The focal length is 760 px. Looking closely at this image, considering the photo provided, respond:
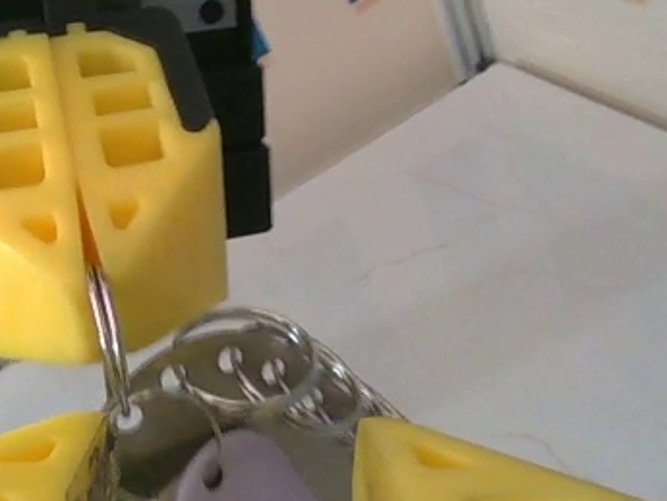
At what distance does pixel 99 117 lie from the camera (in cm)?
12.3

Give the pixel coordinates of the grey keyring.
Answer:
(105, 304)

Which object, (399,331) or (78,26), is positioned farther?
(399,331)

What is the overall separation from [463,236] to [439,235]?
0.022m

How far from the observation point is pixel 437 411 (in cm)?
59.0

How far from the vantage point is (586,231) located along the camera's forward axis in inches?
26.52

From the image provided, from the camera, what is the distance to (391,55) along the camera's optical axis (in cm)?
91.5

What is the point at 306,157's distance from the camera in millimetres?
926

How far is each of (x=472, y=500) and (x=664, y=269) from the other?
59.2 cm

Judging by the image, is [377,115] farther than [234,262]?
Yes

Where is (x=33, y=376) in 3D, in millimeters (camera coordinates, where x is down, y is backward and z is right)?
(133, -775, -313)

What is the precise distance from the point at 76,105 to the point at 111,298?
0.041 metres

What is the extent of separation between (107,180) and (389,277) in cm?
60.2

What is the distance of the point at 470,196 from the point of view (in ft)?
2.468

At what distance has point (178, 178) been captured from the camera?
0.380 feet

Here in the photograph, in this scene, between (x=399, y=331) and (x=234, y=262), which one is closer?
(x=399, y=331)

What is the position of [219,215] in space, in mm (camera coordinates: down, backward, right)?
(-6, -125, -19)

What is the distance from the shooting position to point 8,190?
4.30 inches
